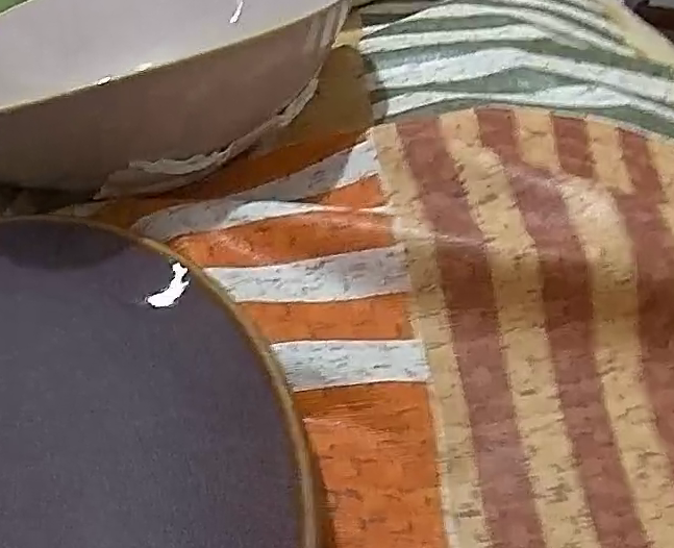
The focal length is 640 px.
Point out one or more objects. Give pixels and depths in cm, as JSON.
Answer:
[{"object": "patchwork striped cloth", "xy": [612, 358], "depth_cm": 15.1}]

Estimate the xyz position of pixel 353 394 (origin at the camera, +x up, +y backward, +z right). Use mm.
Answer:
(-27, -146, 4)

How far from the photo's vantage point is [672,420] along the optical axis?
0.14 meters

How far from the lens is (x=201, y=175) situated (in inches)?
7.19

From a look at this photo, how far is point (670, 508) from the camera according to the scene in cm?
12.6

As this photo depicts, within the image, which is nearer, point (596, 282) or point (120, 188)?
point (596, 282)

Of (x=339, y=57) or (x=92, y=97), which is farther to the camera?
(x=339, y=57)

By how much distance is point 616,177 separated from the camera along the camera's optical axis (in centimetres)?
17.9

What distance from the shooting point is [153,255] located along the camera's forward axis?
15.4 centimetres

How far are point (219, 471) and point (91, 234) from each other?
0.250ft

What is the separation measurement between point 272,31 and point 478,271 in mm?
74

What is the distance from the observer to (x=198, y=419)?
5.08 inches

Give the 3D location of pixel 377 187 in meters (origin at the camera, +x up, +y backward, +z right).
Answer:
(0.024, -0.175, 0.011)

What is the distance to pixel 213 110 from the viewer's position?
0.517 feet

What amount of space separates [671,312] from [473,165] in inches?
2.48

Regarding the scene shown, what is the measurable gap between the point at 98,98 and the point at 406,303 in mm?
87

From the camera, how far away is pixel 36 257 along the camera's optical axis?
0.524ft

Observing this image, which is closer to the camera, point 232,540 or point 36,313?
point 232,540
